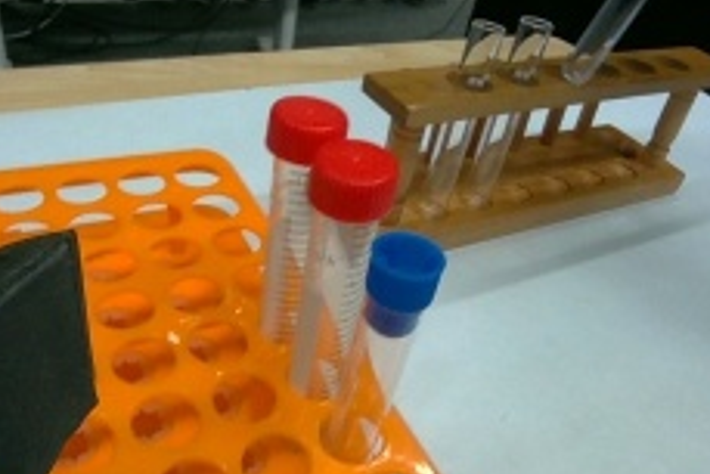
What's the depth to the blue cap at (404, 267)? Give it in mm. about 141 mm
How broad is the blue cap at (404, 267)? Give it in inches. about 0.6 in
